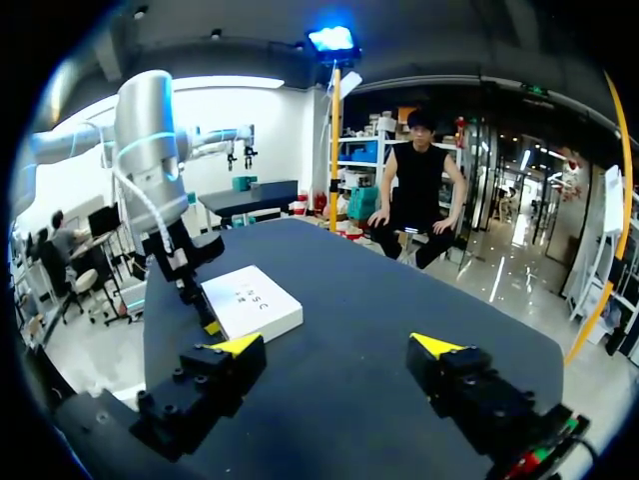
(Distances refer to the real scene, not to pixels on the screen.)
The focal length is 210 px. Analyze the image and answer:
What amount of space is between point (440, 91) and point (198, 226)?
13.551 ft

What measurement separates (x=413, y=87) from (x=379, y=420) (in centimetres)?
381.9

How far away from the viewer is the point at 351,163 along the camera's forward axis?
312.9 centimetres

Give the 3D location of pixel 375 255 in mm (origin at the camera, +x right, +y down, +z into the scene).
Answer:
(135, -3, 670)

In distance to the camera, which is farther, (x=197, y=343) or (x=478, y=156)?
(x=478, y=156)

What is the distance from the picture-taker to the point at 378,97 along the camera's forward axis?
2.835m

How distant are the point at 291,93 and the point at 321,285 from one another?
12.724ft

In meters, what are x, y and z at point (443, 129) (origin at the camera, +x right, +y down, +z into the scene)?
(1.292, -1.499, 1.890)

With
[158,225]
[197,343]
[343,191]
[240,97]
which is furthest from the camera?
[343,191]

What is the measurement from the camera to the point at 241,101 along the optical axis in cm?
239.4

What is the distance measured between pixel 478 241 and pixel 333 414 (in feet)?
12.802

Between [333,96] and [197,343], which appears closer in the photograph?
[197,343]

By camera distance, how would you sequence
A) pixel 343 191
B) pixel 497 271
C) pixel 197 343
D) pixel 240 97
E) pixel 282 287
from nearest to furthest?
pixel 197 343 → pixel 282 287 → pixel 497 271 → pixel 240 97 → pixel 343 191

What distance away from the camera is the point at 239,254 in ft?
2.091

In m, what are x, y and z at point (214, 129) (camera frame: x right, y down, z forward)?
(-1.806, -1.907, 2.332)

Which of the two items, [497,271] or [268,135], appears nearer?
[497,271]

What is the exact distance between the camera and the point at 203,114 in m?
2.103

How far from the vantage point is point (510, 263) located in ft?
7.731

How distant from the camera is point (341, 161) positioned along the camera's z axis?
3.304m

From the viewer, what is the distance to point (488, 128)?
1638 millimetres

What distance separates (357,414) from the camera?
21.6 cm

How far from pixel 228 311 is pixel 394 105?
3708 millimetres

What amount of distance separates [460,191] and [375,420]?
1.398 metres
